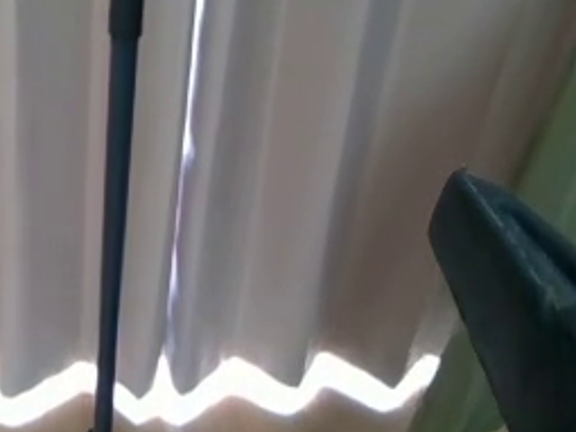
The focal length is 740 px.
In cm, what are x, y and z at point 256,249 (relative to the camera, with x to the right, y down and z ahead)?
(-5.0, 4.8, 107.6)

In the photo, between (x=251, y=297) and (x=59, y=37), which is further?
(x=251, y=297)

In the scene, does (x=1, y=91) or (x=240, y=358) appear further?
(x=240, y=358)

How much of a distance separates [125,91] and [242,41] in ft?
0.836

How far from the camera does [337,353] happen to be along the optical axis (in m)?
1.239

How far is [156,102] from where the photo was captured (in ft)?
3.022

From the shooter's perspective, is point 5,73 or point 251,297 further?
point 251,297

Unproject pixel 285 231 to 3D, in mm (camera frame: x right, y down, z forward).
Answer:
(-9, 22, 1070)

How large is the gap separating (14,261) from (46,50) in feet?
1.056

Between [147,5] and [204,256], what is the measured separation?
37.3 cm

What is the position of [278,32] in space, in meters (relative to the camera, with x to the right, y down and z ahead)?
(-0.016, -0.218, 0.897)

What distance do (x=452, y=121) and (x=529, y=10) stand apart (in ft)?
0.506

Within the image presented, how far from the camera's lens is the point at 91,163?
93.5 cm

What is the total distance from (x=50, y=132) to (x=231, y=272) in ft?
1.131

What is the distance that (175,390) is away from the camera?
3.914 ft

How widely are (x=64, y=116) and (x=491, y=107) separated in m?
0.544

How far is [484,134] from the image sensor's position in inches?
41.22

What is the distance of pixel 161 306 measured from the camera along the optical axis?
1.095 meters

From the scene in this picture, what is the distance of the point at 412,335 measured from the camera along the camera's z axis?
49.08 inches

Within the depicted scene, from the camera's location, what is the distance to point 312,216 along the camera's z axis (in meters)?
1.065

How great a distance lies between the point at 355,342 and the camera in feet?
4.041
